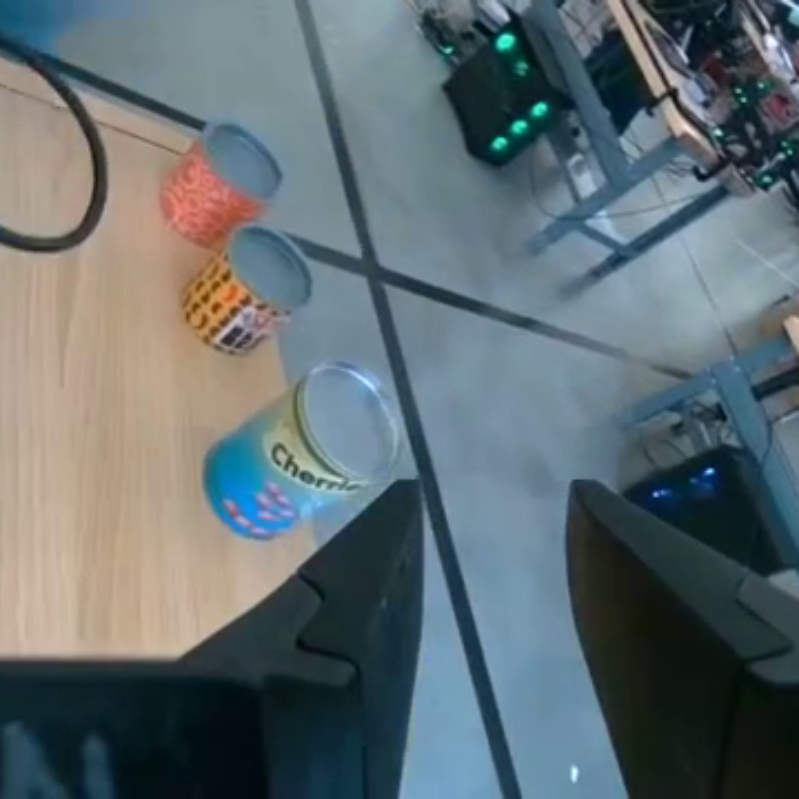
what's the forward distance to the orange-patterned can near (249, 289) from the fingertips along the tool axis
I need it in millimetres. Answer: Around 319 millimetres.
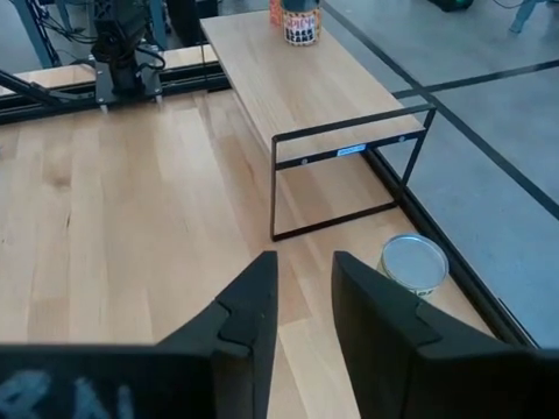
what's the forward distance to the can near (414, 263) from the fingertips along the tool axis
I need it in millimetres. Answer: Around 253 millimetres.
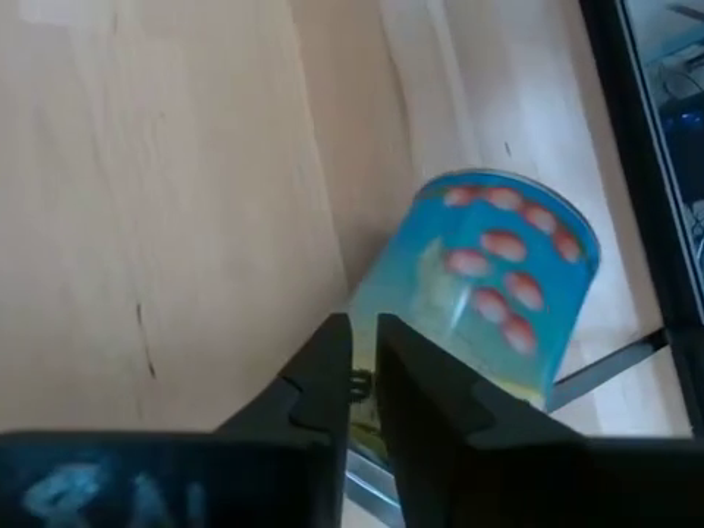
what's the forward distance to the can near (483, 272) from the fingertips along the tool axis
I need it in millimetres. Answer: Around 19 millimetres.
